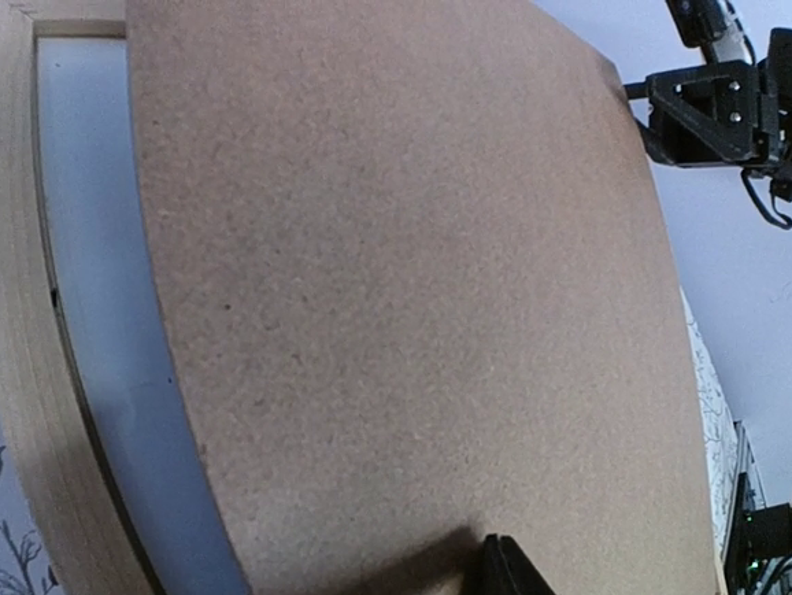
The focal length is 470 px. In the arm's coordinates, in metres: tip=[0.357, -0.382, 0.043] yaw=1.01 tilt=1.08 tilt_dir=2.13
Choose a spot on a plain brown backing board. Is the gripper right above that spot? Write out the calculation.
Plain brown backing board: at (417, 277)
Where the gripper would land: (400, 559)
Offset right in the image ≈ -0.013 m (measured in the arm's xy plane; from this camera angle, the point appears right of the landing spot)
Offset up in the image ≈ 0.054 m
Image right, in the arm's axes = (cos(yaw), sin(yaw)) = (cos(1.01), sin(1.01)) = (0.532, 0.847)
Image up, in the arm's axes = (-sin(yaw), cos(yaw)) = (-0.847, 0.532)
Move = offset right × image right + offset up × image up = -0.013 × (0.532, 0.847) + 0.054 × (-0.847, 0.532) = (-0.053, 0.018) m
New position = tip + move = (0.357, -0.382) + (-0.053, 0.018) = (0.304, -0.364) m
Length of the move = √((-0.053)² + 0.018²) = 0.056 m
Lined up (within 0.02 m)? 0.056 ≥ 0.02, so no
